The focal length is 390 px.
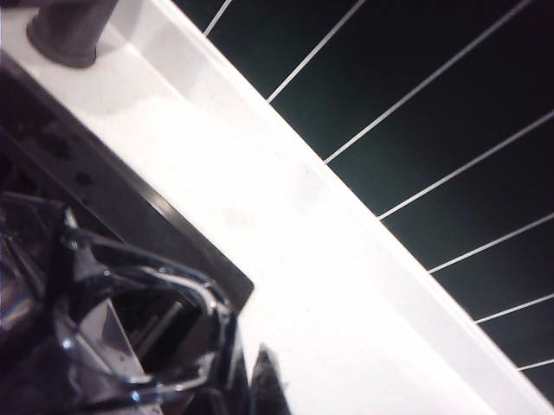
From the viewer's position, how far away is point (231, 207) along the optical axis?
0.34 meters

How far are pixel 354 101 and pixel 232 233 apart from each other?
15.0cm

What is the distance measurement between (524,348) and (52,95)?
0.48 meters

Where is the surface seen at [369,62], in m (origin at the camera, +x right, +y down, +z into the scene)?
(0.068, -0.113, 0.310)

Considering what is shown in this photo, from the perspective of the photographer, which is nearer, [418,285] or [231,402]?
[231,402]

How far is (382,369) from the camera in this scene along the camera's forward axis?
364 mm

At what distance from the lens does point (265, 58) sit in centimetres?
33.6

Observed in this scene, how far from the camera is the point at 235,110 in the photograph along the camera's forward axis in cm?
35.5

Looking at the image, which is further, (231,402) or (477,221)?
(477,221)

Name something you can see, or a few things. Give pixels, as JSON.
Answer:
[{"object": "mug", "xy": [129, 338]}]

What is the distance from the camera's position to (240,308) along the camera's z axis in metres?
0.29

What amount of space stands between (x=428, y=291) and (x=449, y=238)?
0.06m

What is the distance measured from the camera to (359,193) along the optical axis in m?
0.37

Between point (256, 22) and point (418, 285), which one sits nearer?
point (256, 22)

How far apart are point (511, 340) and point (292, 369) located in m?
0.25

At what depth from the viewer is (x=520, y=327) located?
392 mm

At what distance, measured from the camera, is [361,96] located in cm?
32.6

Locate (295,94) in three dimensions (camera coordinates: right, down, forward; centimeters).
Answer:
(1.2, -9.8, 34.4)
